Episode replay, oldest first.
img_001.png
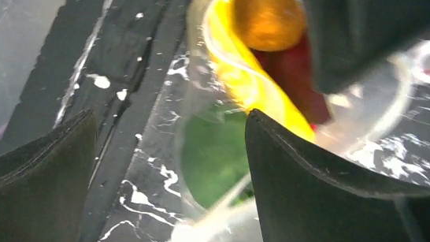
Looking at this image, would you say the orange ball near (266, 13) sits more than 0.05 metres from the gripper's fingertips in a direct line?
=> Yes.
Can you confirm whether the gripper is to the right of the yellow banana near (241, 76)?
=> No.
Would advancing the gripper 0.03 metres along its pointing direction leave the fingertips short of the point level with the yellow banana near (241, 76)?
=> Yes.
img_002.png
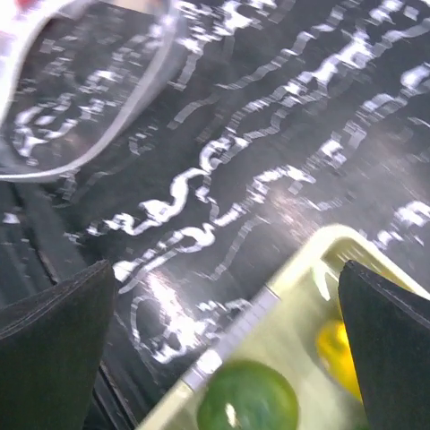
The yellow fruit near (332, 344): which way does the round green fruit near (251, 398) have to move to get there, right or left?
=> Right.
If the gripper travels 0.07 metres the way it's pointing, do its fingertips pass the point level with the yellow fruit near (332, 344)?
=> Yes.
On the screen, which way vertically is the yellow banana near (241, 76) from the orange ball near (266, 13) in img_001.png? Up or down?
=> Down.
